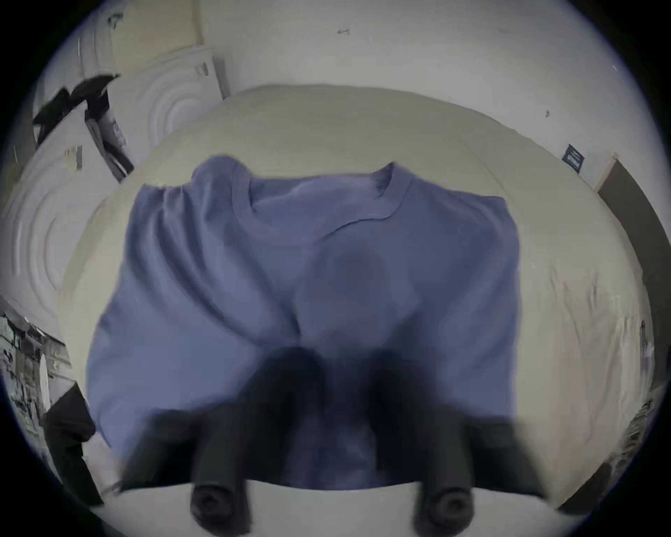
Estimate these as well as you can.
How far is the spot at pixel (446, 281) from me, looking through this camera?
13.8 centimeters
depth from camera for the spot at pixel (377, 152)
20.0 centimeters
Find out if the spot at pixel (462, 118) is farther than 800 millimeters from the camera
No
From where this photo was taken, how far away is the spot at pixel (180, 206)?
15.3 centimeters
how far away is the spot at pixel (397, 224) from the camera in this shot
14.8 centimeters
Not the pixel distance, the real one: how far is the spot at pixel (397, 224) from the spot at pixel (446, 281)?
5.9 centimeters
